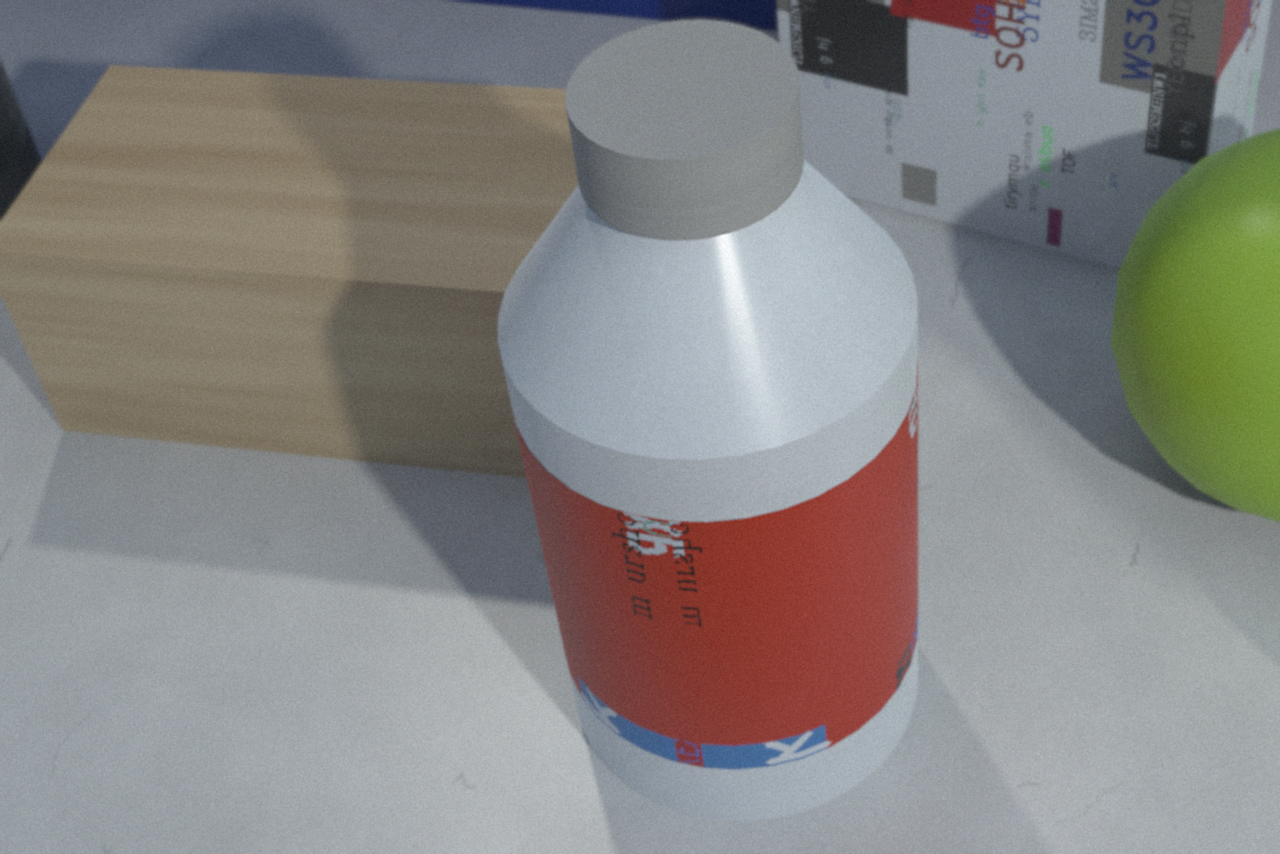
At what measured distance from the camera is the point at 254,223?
356 mm

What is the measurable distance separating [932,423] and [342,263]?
116mm

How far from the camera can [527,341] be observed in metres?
0.262

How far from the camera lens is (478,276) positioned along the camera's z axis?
339 millimetres

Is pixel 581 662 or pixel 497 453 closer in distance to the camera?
pixel 581 662

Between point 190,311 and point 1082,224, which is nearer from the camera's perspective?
point 190,311

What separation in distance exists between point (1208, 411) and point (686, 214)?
11.6 cm

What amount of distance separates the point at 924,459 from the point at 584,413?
125 millimetres

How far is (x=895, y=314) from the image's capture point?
0.261m

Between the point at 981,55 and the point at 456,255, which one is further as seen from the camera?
the point at 981,55

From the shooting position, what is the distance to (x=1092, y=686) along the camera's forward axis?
1.059ft

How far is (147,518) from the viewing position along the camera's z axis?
37.4 cm

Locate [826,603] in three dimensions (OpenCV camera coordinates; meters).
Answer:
(0.027, 0.026, 0.277)

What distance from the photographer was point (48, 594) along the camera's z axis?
0.362 metres

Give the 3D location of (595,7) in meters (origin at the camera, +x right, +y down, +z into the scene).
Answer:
(-0.011, -0.105, 0.479)

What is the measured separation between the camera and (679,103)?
0.793ft

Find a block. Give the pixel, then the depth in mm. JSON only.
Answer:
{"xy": [286, 261], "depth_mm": 348}

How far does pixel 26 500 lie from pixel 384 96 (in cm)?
10.7
